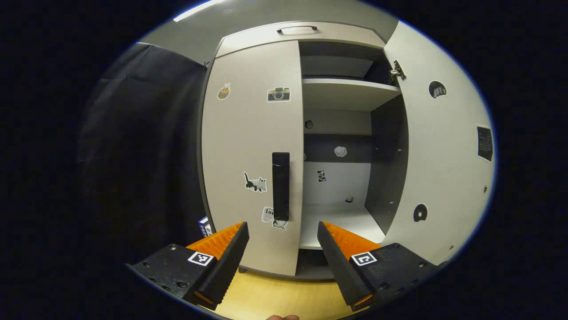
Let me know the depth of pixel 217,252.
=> 7.5cm
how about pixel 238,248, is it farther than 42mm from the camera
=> Yes
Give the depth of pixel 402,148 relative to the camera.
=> 25.0cm
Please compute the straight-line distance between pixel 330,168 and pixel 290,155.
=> 33.2cm
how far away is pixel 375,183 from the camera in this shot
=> 42.7cm
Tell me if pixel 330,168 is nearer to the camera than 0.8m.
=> Yes
